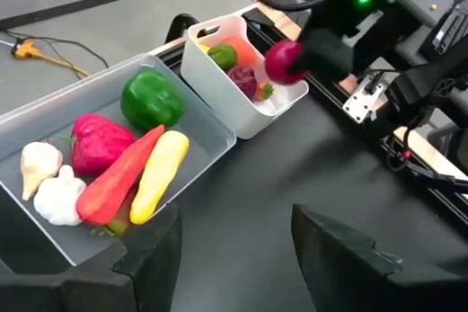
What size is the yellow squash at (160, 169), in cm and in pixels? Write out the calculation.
Real size ≈ 12.1 cm
Edge pixels: (133, 223), (180, 132)
Size in pixels = √((180 - 133)² + (223 - 132)²) = 102 px
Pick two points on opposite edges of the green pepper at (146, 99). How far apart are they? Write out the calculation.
Real size ≈ 8.1 cm
Edge pixels: (128, 80), (172, 125)
Size in pixels = √((172 - 128)² + (125 - 80)²) = 63 px
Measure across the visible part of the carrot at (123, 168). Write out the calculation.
Real size ≈ 13.4 cm
Edge pixels: (86, 221), (152, 128)
Size in pixels = √((152 - 86)² + (221 - 128)²) = 114 px
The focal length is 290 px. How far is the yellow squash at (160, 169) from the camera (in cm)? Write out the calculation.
Distance = focal length × real size / size in pixels = 290 × 12.1 / 102 = 34.4 cm
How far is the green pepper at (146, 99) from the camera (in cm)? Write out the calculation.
Distance = focal length × real size / size in pixels = 290 × 8.1 / 63 = 37.3 cm
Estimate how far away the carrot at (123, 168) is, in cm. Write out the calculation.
Distance = focal length × real size / size in pixels = 290 × 13.4 / 114 = 34.1 cm
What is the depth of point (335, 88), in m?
0.648
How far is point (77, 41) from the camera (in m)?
1.566
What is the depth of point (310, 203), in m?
0.482
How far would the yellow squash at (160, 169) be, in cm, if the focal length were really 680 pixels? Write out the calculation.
Distance = focal length × real size / size in pixels = 680 × 12.1 / 102 = 80.7 cm
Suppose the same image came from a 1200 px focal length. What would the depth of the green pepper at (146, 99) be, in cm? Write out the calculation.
Distance = focal length × real size / size in pixels = 1200 × 8.1 / 63 = 154.3 cm
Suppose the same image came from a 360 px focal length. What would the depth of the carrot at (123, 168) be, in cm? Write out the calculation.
Distance = focal length × real size / size in pixels = 360 × 13.4 / 114 = 42.3 cm
